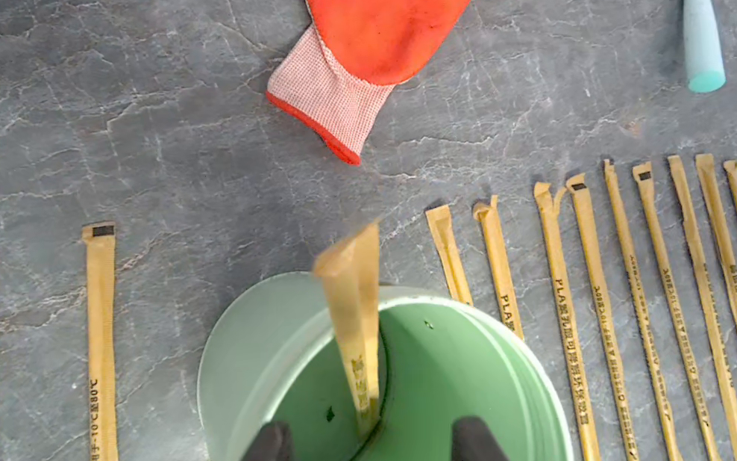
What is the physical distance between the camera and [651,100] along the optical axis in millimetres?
400

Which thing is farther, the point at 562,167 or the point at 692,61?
the point at 692,61

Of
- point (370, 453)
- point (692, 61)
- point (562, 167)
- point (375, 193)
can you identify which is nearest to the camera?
point (370, 453)

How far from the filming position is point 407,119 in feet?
1.054

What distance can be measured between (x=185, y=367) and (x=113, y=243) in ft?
0.230

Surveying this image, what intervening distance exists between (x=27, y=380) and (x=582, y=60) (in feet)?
1.304

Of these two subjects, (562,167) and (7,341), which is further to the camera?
(562,167)

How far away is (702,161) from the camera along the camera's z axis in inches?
16.32

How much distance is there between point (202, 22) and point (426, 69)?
0.472 ft

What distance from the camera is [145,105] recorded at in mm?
265

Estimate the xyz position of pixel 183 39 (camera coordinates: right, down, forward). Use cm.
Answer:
(-10.4, -10.1, 27.2)

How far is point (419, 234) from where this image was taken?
12.65 inches

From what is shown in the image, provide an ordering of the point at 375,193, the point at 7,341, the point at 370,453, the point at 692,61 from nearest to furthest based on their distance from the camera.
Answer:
1. the point at 7,341
2. the point at 370,453
3. the point at 375,193
4. the point at 692,61

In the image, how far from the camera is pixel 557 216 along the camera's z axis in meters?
0.362

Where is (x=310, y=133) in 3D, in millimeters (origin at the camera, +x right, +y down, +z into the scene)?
(-35, -56, 298)

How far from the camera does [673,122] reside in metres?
0.408

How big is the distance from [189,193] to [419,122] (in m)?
0.149

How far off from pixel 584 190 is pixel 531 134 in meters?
0.054

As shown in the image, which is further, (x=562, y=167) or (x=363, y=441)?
(x=562, y=167)

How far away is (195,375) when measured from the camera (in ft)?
0.893

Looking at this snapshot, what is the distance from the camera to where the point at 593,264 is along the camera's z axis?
366 mm

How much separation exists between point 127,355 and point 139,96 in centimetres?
12.6

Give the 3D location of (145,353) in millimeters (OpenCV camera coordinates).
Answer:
(-113, 57, 264)
